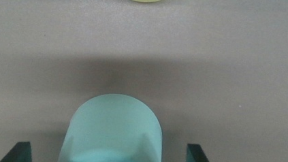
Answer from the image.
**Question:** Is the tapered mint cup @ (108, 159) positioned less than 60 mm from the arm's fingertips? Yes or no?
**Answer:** Yes.

